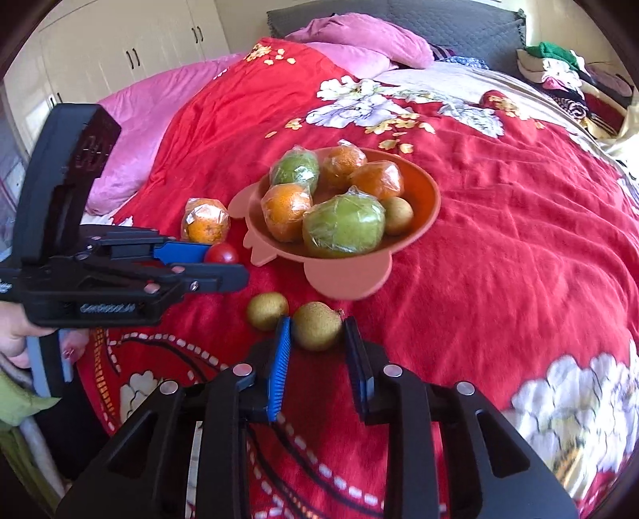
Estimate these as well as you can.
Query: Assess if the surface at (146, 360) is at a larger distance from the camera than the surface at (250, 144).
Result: no
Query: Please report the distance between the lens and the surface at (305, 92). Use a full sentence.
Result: The distance from the camera to the surface at (305, 92) is 0.384m.
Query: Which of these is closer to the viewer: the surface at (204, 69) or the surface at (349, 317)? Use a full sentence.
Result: Of the surface at (204, 69) and the surface at (349, 317), nearest the camera position is the surface at (349, 317).
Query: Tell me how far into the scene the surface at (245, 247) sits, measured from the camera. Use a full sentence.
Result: From the viewpoint of this photo, the surface at (245, 247) is 0.161m away.
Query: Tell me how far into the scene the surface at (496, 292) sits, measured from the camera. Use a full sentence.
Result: The surface at (496, 292) lies at roughly 0.103m from the camera.
